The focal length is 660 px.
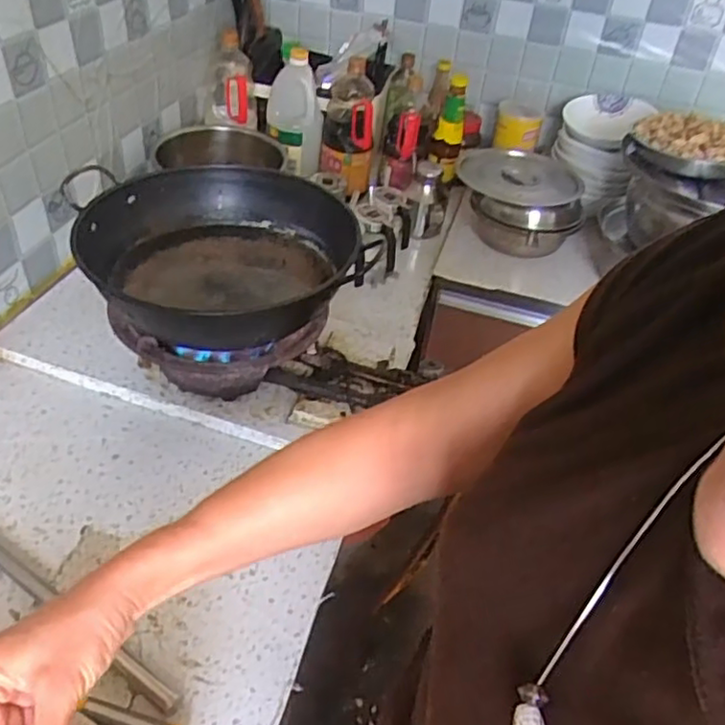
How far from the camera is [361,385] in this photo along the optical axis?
0.962 m

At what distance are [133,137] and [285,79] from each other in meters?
0.303

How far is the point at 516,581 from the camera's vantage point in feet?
0.973

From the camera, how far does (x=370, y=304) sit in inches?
46.47

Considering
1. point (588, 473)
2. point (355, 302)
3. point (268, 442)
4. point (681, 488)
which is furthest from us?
point (355, 302)

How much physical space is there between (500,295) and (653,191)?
318 millimetres

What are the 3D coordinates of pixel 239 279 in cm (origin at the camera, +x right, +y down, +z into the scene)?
(-17.6, -11.8, 93.7)

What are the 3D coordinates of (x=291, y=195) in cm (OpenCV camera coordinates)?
(-10.2, -23.9, 93.6)

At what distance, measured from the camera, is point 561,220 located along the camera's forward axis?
47.66 inches

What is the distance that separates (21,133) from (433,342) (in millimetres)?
918

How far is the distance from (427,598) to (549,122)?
107.6 centimetres

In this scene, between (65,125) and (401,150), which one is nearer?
(65,125)

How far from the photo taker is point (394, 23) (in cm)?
133.2

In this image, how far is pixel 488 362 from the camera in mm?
426

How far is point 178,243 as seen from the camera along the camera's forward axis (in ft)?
3.191

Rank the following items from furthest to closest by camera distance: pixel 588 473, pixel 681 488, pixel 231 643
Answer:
pixel 231 643 → pixel 588 473 → pixel 681 488

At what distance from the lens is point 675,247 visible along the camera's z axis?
1.022 ft

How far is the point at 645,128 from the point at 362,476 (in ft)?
2.947

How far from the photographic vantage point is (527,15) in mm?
1268

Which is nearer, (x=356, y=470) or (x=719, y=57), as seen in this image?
(x=356, y=470)

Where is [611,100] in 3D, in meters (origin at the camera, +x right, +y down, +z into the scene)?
(0.503, -0.530, 1.325)

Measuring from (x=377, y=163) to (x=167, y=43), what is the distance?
46.0 cm
